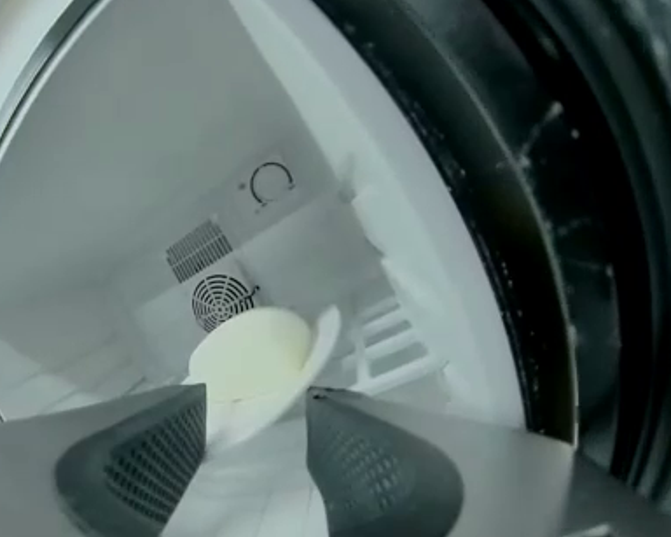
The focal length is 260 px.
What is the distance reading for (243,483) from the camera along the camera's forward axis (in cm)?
31.9

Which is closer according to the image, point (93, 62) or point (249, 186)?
point (93, 62)

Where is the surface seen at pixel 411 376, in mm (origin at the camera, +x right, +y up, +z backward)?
(37, -50, -123)

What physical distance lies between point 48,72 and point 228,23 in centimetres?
8.8

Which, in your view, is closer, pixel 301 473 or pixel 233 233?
pixel 233 233

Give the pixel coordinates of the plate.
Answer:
(259, 350)

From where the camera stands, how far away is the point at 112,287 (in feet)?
0.949

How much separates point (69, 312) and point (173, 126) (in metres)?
0.288

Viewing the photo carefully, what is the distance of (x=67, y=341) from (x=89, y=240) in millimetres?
144

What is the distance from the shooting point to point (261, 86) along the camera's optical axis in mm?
157

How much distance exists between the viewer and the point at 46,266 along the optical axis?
16.3 cm

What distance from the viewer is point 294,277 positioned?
28.5cm

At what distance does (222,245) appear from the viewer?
280 mm

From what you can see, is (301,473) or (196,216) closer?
(196,216)

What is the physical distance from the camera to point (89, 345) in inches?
9.38

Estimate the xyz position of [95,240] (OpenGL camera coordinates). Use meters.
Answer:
(-0.246, 0.029, -0.199)

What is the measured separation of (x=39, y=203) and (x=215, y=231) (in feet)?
0.603

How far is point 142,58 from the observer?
0.267 feet
